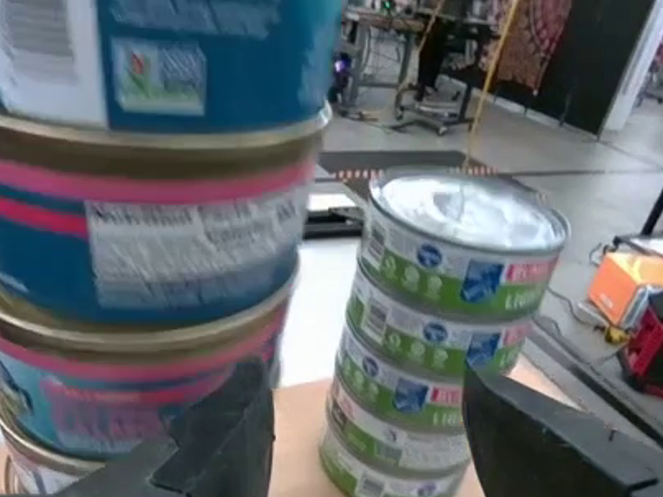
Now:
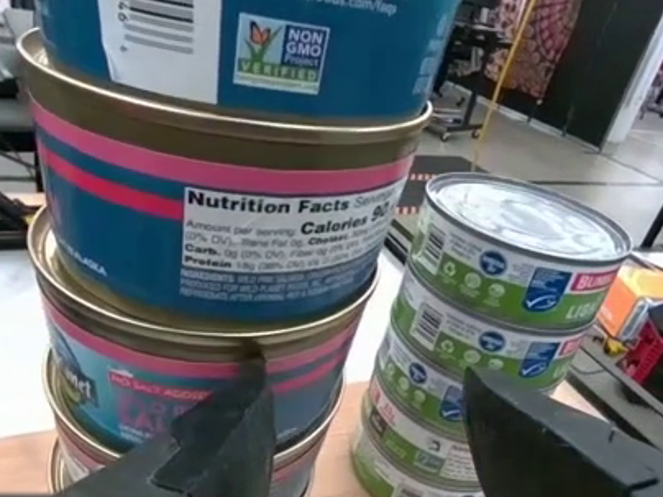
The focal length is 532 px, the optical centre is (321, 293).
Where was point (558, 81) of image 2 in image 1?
[554, 70]
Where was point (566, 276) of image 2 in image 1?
[500, 266]
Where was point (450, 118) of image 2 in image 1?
[446, 113]
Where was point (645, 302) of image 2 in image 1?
[646, 289]
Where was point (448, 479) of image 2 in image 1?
[407, 469]
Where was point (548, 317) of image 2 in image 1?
[487, 307]
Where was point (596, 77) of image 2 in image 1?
[591, 66]
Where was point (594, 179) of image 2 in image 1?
[593, 168]
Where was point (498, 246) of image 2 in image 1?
[432, 240]
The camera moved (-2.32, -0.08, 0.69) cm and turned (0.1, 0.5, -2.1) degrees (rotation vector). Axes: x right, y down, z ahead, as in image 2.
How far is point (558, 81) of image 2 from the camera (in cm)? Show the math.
In image 1: (554, 70)
Lens distortion: small
With the camera's turn undone = (554, 70) rotated by (-0.1, -0.5, 2.1) degrees = (556, 81)
Parallax in x = 556 - 558 = -2 px, too small to triangulate
Depth by eye ≈ 585.5 cm
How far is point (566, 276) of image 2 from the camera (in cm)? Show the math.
In image 1: (500, 266)
Lens distortion: small
With the camera's turn undone = (500, 266) rotated by (-0.1, -0.5, 2.1) degrees = (496, 273)
Parallax in x = 496 - 566 = -70 px
Pixels from centre = 496 - 321 = 175 px
Depth = (focal length * move right - pixels from centre * move ahead) / parallax = (532 * (-2.32) - 175 * 0.69) / (-70) = (-1234.24 - 120.75) / (-70) = -1354.99 / (-70) = 19.4 cm
